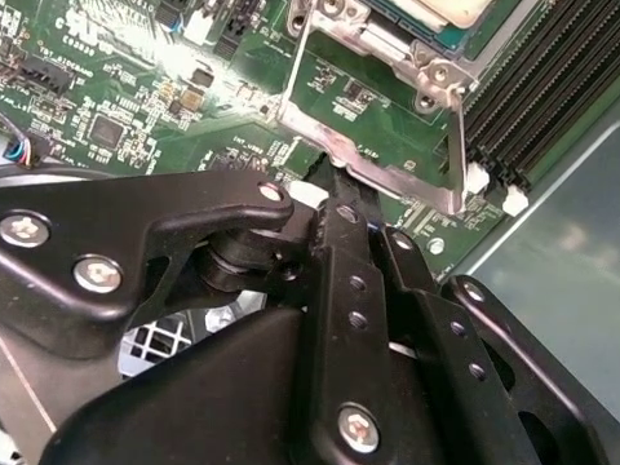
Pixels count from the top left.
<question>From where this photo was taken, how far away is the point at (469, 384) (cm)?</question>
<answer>Approximately 8.3 centimetres</answer>
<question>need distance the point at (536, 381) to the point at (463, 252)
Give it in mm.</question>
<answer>Approximately 137 millimetres</answer>
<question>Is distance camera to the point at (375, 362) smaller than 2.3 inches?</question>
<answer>No</answer>
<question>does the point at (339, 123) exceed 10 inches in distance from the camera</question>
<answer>No</answer>
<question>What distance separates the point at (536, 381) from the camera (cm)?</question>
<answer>Approximately 10.3 centimetres</answer>
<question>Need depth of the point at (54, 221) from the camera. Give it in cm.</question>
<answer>Approximately 7.3 centimetres</answer>
